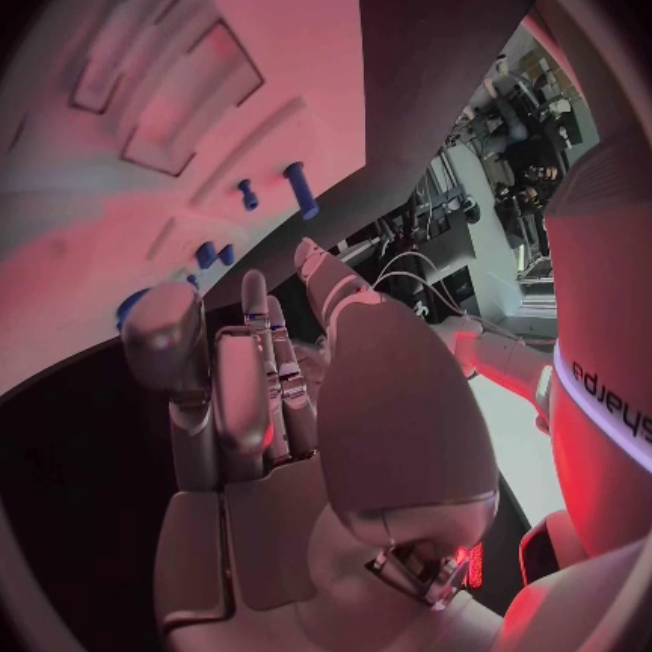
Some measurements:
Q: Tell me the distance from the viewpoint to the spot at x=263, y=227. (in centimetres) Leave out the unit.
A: 25.9
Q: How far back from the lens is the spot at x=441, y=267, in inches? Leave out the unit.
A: 55.8
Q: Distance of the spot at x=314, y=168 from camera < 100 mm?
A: no
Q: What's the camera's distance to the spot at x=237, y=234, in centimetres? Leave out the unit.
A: 22.9
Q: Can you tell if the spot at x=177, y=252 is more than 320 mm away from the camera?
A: no
